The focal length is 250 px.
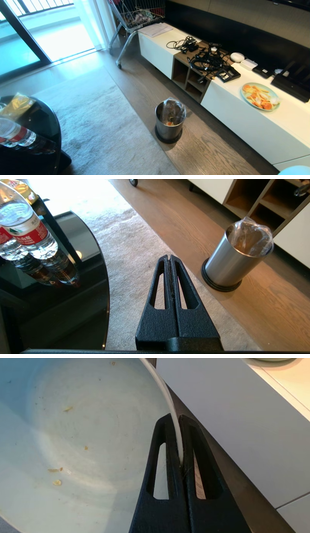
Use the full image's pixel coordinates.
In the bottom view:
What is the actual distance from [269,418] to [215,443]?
0.356 meters

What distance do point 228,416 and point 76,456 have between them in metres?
0.523

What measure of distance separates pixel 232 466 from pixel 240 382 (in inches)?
14.43

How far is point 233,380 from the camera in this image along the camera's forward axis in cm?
54.0

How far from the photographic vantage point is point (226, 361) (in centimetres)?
53.1

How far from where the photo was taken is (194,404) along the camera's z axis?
2.468ft

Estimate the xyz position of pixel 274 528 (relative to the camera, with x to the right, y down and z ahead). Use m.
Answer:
(0.359, 0.246, 0.745)

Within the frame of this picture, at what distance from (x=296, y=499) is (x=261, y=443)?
0.498ft

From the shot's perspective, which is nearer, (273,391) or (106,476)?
(106,476)

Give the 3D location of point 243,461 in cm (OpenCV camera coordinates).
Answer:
(24.3, 4.2, 67.5)

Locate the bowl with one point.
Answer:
(57, 430)

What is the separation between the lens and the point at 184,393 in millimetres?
770

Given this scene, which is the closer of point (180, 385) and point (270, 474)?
point (270, 474)

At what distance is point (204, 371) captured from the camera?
619 millimetres

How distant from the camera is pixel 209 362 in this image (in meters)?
0.582

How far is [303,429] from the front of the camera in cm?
45.2

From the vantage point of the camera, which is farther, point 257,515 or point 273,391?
point 257,515

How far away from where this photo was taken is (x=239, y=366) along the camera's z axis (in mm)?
504
